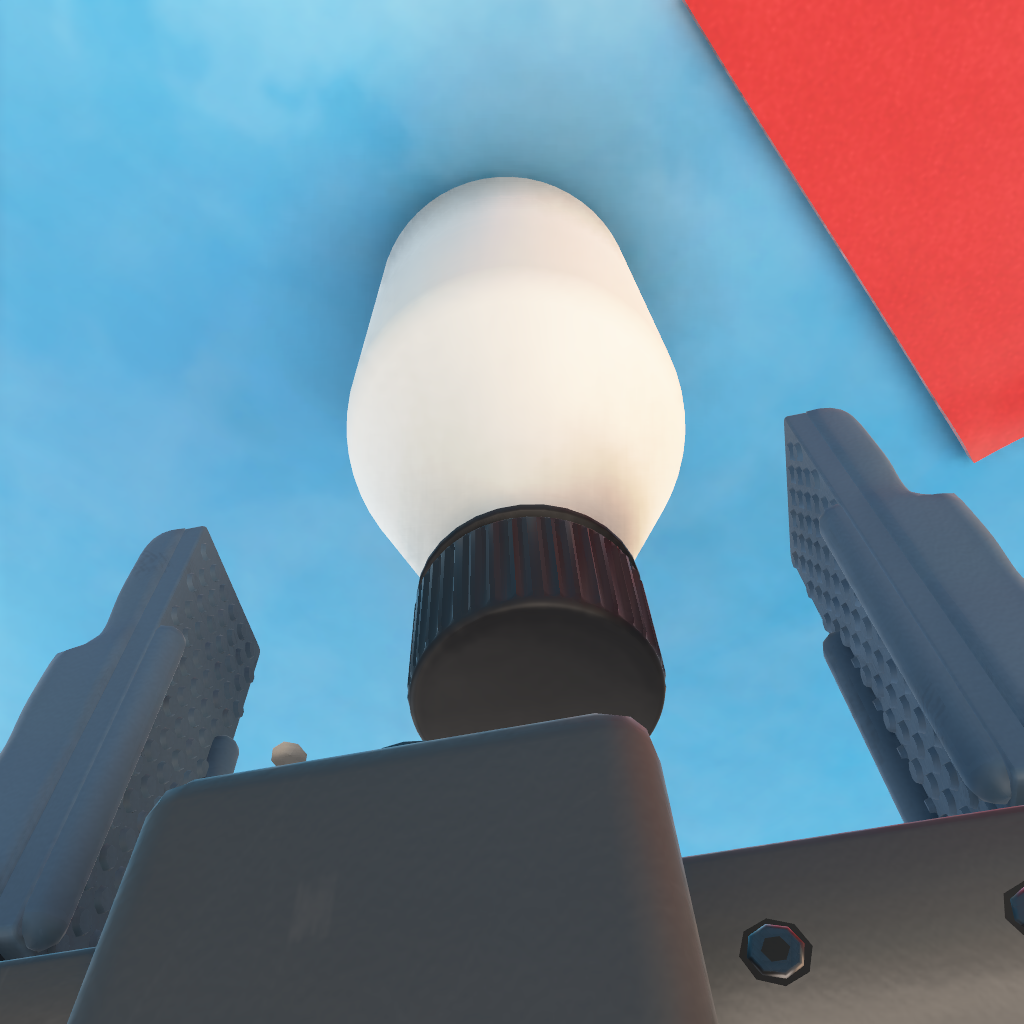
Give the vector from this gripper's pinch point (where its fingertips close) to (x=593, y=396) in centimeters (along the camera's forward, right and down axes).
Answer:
(1.4, 1.6, -2.6)

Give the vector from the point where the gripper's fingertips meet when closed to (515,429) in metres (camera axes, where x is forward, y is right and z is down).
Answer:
(0.005, 0.002, -0.019)

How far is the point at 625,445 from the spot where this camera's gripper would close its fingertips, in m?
0.031

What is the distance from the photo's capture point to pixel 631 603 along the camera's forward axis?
5.39 inches

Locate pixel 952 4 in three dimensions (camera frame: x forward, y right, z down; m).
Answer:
(0.247, 0.117, -0.135)

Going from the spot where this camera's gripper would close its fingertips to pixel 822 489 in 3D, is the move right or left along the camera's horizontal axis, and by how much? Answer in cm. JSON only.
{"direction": "right", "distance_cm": 4.5}

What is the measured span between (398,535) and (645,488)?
0.048 metres

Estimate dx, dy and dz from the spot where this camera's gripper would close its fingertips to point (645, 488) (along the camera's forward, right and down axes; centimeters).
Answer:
(1.8, 2.6, -0.9)

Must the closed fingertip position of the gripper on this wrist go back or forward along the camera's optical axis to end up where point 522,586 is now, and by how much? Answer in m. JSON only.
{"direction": "back", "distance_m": 0.028}

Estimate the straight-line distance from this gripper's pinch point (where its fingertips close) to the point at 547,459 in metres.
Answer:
0.016

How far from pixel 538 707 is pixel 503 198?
0.153m

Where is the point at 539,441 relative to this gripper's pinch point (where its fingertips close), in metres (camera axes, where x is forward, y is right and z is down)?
(0.004, 0.006, -0.017)

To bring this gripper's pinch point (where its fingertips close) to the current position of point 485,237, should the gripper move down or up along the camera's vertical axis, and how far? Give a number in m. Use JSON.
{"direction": "up", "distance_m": 0.067}

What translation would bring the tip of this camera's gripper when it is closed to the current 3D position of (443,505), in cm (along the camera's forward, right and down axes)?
(0.4, -1.1, -0.6)

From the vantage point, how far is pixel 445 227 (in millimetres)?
232

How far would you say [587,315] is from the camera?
184mm

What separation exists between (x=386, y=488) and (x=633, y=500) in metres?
0.048

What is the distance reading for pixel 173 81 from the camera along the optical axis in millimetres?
254

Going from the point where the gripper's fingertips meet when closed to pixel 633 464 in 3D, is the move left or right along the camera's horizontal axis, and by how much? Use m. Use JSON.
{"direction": "right", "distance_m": 0.024}

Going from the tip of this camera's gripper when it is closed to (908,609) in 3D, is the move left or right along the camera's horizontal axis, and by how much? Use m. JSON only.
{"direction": "right", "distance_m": 0.046}
